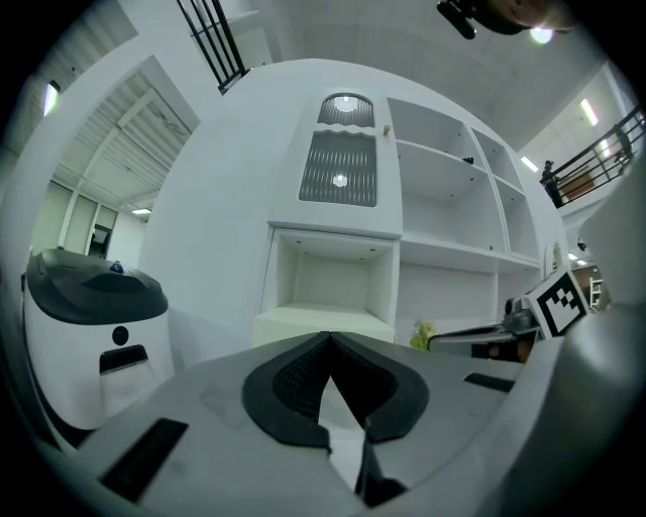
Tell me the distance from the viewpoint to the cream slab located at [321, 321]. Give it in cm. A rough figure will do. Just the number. 26
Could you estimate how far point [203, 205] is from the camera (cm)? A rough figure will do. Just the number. 63
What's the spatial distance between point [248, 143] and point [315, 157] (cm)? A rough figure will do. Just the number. 64
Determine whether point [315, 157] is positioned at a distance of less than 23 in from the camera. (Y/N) Y.
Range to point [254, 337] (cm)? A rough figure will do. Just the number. 23
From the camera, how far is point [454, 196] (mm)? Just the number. 521
